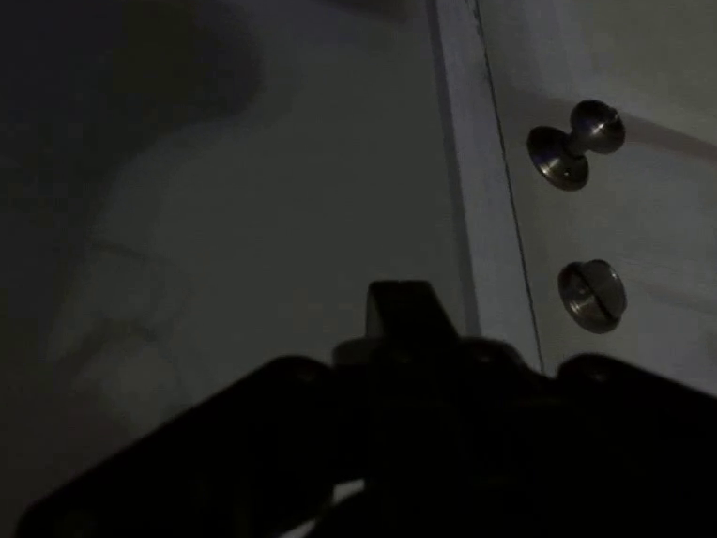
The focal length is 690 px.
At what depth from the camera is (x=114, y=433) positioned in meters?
0.352

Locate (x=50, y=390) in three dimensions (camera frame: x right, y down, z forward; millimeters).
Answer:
(-162, 64, 346)

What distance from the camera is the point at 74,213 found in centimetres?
38.9

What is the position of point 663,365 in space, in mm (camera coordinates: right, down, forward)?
(255, 82, 616)

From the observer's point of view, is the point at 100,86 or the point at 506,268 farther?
the point at 506,268

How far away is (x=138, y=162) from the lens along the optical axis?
0.423m

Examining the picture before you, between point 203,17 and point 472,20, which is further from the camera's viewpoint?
point 472,20

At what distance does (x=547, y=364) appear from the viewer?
54.5 cm

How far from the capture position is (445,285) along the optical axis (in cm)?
51.0

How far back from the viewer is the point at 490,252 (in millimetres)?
541

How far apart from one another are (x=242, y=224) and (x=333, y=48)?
0.193m

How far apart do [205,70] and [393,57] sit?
177 mm

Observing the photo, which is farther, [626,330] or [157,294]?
[626,330]

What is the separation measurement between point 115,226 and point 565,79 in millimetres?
500

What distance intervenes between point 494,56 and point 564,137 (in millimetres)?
101

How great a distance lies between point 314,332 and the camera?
0.438m

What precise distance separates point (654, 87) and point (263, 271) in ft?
1.849

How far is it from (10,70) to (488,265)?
1.173ft

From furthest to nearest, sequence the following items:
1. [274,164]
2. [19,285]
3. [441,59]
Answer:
[441,59], [274,164], [19,285]

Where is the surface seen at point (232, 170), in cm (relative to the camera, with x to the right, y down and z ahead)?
(-8.5, -6.6, 45.6)

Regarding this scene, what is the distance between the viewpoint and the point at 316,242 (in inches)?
18.36

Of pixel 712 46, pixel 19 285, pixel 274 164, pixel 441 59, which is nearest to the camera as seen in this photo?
pixel 19 285

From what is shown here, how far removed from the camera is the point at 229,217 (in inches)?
17.33
